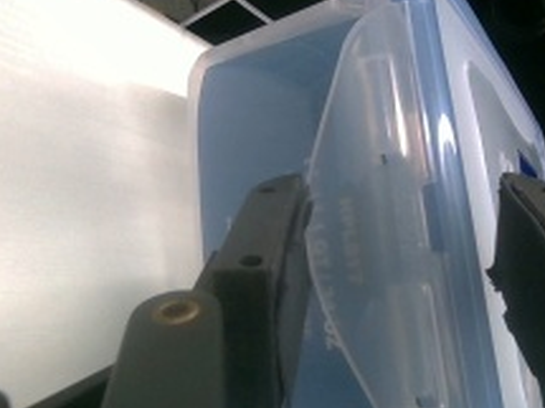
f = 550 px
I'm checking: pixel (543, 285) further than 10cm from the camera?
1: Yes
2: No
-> 2: No
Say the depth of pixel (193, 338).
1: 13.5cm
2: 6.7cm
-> 2: 6.7cm
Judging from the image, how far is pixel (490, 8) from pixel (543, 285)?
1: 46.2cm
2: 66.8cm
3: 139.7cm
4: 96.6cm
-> 3: 139.7cm
